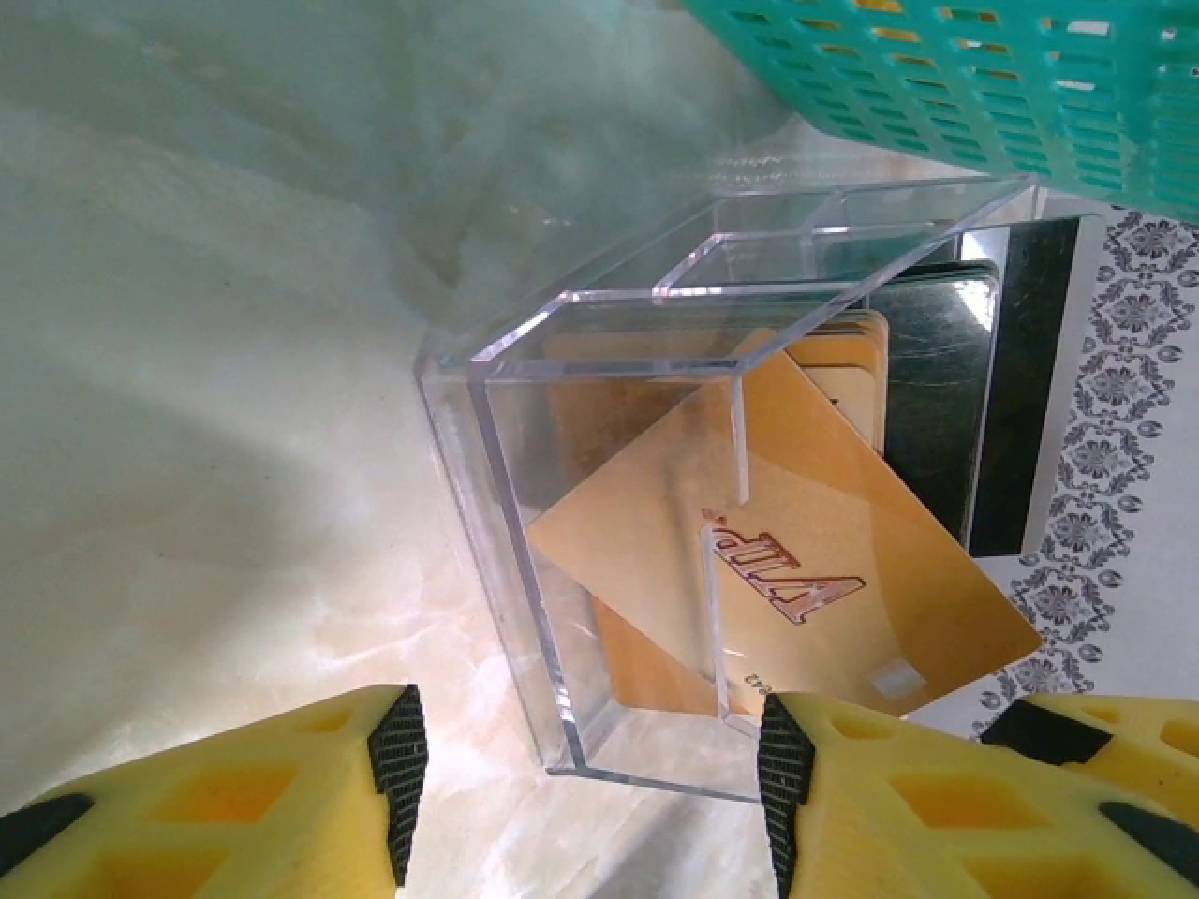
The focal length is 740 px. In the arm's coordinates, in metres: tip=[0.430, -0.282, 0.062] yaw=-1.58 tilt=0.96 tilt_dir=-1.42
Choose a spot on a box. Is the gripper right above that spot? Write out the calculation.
Box: at (660, 328)
Where the gripper would land: (368, 616)
Gap right in the image ≈ 0.043 m
Gap up in the image ≈ 0.043 m
Image right, in the arm's axes = (cos(yaw), sin(yaw)) = (cos(-1.58), sin(-1.58)) = (-0.009, -1.000)
Image up, in the arm's axes = (-sin(yaw), cos(yaw)) = (1.000, -0.009)
Move = gap right · image right + gap up · image up = 0.043 · (-0.009, -1.000) + 0.043 · (1.000, -0.009) = (0.043, -0.043) m
Target = tip + move = (0.430, -0.282) + (0.043, -0.043) = (0.473, -0.325) m
Distance to move = √(0.043² + (-0.043)²) = 0.061 m
Lined up (within 0.02 m)? 0.061 ≥ 0.02, so no
